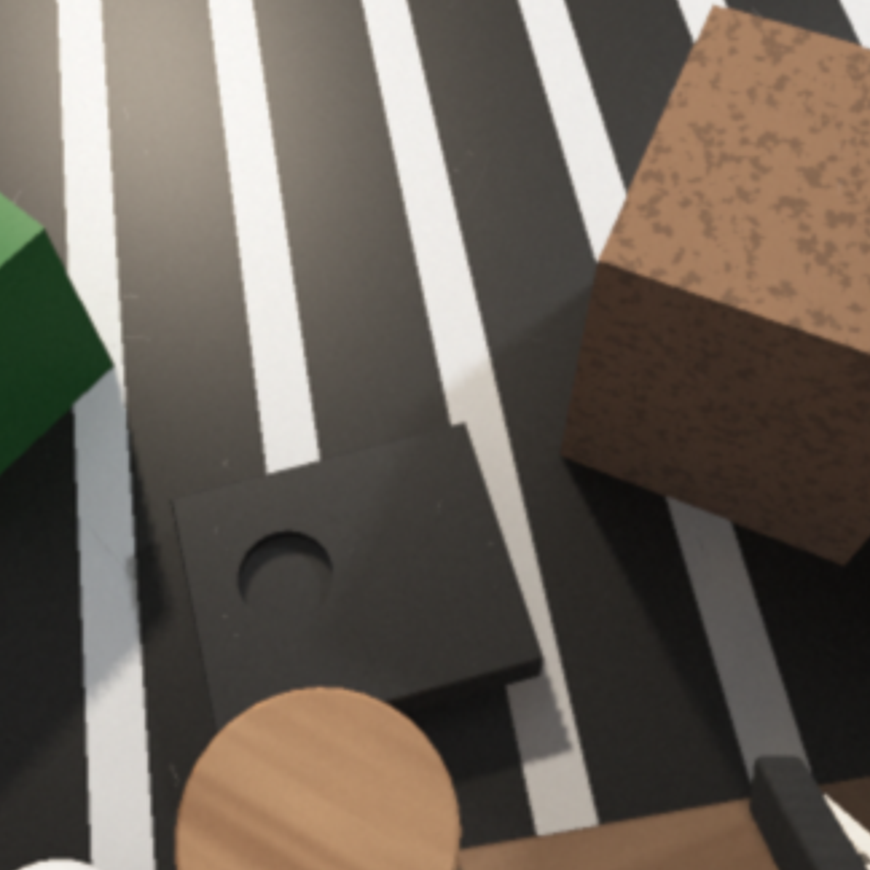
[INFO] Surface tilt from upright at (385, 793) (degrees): 90 degrees
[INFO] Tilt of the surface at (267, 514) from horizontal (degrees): 0 degrees
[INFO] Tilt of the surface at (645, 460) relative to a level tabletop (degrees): 90 degrees
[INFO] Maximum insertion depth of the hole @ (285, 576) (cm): 0.4 cm
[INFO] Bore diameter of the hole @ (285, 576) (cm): 2.0 cm
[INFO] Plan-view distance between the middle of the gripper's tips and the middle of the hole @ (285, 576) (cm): 5.7 cm
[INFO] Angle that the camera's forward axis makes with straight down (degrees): 25 degrees
